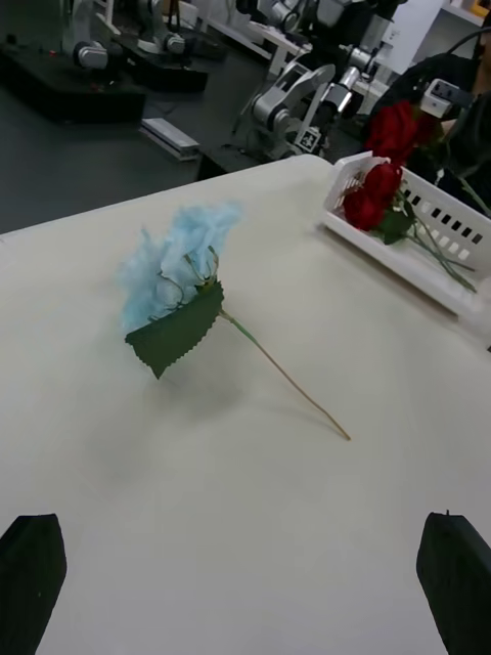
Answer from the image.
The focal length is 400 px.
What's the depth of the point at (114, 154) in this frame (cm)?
Approximately 228.0 cm.
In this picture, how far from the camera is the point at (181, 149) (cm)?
It's roughly 246.6 cm from the lens.
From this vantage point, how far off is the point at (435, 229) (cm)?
That's 86.4 cm.
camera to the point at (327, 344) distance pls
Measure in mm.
The camera is 520 mm from the point at (327, 344).
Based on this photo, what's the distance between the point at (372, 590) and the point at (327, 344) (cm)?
Just about 27.7 cm.
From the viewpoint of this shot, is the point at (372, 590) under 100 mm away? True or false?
False
